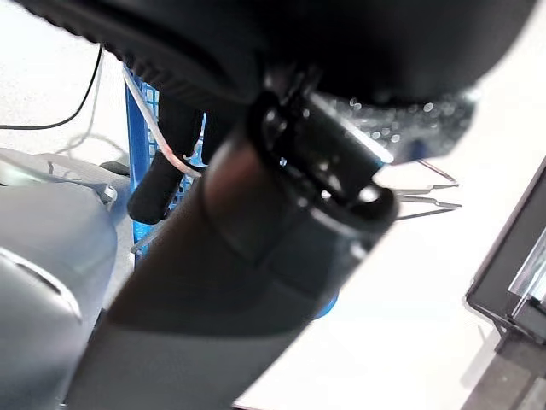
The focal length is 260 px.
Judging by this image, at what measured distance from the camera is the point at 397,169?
2.063ft

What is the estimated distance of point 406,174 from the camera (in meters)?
0.640

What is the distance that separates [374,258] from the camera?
667 millimetres

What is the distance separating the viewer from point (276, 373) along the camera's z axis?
638 mm
